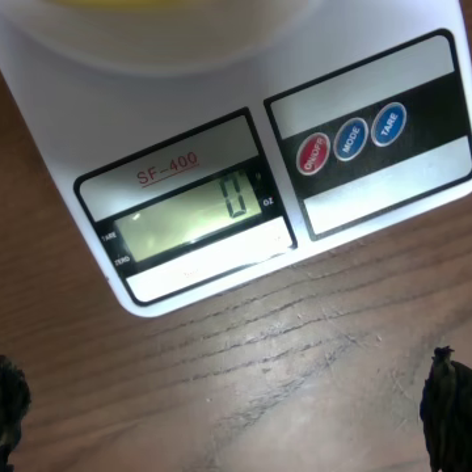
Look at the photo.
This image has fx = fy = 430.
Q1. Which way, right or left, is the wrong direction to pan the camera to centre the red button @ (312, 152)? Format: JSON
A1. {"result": "left"}

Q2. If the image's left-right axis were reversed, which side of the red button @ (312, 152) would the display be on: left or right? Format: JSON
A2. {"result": "right"}

